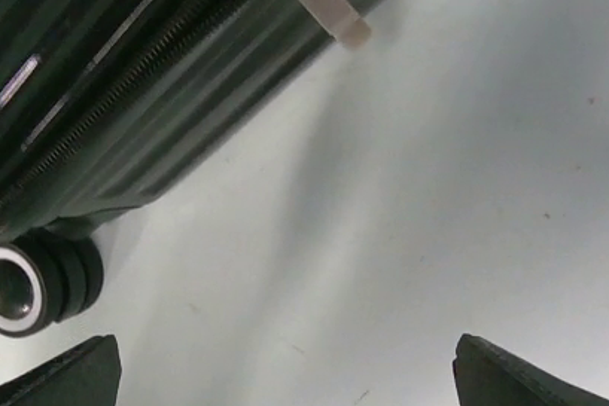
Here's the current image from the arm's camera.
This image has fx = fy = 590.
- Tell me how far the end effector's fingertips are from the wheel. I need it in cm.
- 20.4 centimeters
